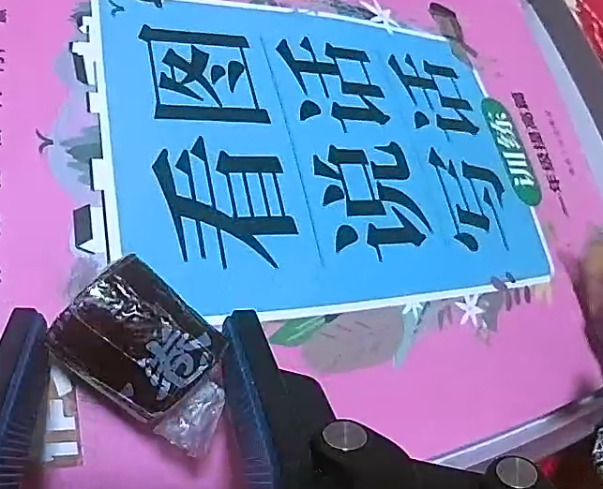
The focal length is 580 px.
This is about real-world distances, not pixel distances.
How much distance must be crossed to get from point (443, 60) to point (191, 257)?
154mm

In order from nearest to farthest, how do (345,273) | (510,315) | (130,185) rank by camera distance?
1. (130,185)
2. (345,273)
3. (510,315)

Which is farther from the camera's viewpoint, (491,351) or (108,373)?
(491,351)

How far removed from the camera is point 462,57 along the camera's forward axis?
249mm

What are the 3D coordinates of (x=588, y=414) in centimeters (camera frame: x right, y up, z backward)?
(10.2, -5.9, -17.7)

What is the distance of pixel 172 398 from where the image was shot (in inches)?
4.51

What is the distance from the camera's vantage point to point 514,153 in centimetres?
23.7

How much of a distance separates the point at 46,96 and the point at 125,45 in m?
0.033

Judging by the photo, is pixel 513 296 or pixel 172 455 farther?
pixel 513 296

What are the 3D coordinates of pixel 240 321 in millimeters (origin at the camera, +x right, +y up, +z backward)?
(-12, -15, -114)

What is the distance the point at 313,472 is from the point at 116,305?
0.055 m

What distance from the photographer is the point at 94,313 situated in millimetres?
110

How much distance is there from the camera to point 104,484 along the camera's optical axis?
0.383ft

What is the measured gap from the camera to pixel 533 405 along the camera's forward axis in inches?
7.34

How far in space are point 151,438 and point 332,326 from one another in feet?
0.193

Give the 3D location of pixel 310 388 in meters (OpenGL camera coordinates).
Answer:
(0.002, -0.024, -0.097)

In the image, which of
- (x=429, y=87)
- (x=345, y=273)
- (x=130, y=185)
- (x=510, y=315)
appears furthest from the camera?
(x=429, y=87)

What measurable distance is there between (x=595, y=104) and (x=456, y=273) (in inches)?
5.78

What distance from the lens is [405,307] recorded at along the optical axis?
0.175 metres

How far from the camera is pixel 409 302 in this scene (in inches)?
6.93

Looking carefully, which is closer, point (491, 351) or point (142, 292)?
point (142, 292)

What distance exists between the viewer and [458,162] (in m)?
0.215

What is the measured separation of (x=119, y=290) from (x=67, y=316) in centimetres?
1.2
